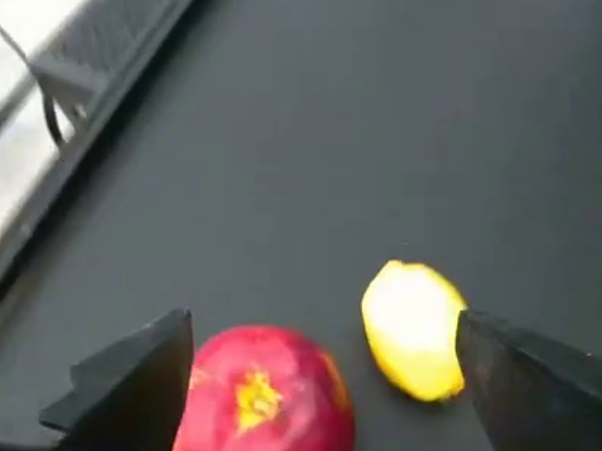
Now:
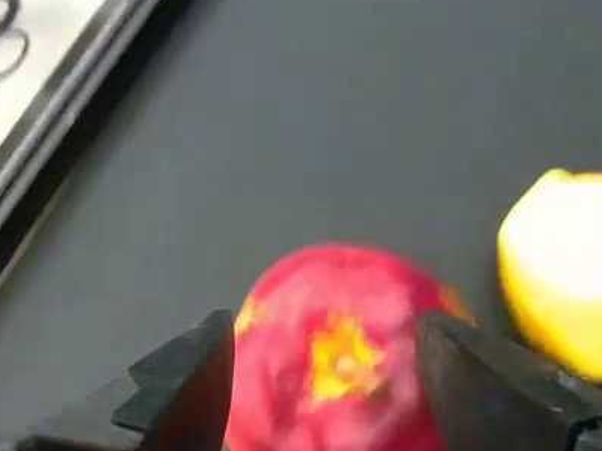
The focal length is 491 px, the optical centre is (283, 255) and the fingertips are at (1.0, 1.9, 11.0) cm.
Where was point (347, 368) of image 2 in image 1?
[260, 406]
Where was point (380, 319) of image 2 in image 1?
[278, 373]
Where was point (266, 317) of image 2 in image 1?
[205, 377]
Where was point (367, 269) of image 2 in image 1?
[269, 341]
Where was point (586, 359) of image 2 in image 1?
[418, 386]
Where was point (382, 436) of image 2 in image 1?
[284, 447]
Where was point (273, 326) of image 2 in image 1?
[211, 383]
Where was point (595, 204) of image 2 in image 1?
[417, 285]
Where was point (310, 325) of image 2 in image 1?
[234, 380]
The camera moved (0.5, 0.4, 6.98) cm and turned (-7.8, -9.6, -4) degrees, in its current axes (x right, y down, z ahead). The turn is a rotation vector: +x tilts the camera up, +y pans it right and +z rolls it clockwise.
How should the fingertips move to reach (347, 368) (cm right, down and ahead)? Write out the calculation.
Same point in image 1: (260, 406)
Lens distortion: small
Corrected for the turn = (260, 406) rotated by (7.8, 9.6, 4) degrees = (334, 337)
Disparity in y = 337 - 368 = -31 px
Pixels from centre = 337 - 255 = 82 px
Depth = (focal length * move down - pixels from centre * move ahead) / disparity = (491 * 0.4 - 82 * 6.98) / (-31) = (196.4 - 572.36) / (-31) = -375.96 / (-31) = 12.1 cm
Right of the camera = (x - centre x) * depth / focal length = (347 - 283) * 12.1 / 491 = 1.6 cm
Down from the camera = (y - centre y) * depth / focal length = (368 - 255) * 12.1 / 491 = 2.8 cm
Offset = (right, down, depth) - fingertips = (1.6, 2.8, 12.1) - (1.0, 1.9, 11.0) = (0.6, 0.9, 1.1) cm
Would the fingertips close on that exact spot? maybe
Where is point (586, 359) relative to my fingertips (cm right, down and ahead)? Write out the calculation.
Same point in image 1: (418, 386)
Lens distortion: small
Corrected for the turn = (418, 386) rotated by (7.8, 9.6, 4) degrees = (499, 334)
Disparity in x = 499 - 586 = -87 px
Pixels from centre = 499 - 283 = 216 px
Depth = (focal length * move right - pixels from centre * move ahead) / disparity = (491 * 0.5 - 216 * 6.98) / (-87) = (245.5 - 1507.68) / (-87) = -1262.18 / (-87) = 14.5 cm
Right of the camera ~ 9.1 cm
Down from the camera ~ 3.1 cm
Offset = (right, down, depth) - fingertips = (9.1, 3.1, 14.5) - (1.0, 1.9, 11.0) = (8.1, 1.2, 3.5) cm
Would the fingertips close on that exact spot? no
